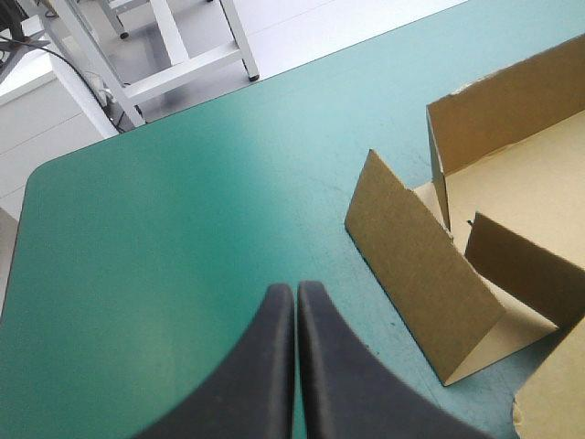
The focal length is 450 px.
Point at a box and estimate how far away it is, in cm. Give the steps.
Pixel: (473, 253)
Edge pixels: (448, 95), (558, 325)
Size in the image = √((558 - 448)² + (325 - 95)²) = 255 px
Actual size ≈ 19.9 cm
Depth = focal length × actual size / size in the image = 450 × 19.9 / 255 = 35.1 cm
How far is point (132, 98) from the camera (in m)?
1.59
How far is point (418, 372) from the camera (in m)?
0.36
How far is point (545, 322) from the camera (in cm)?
36.2
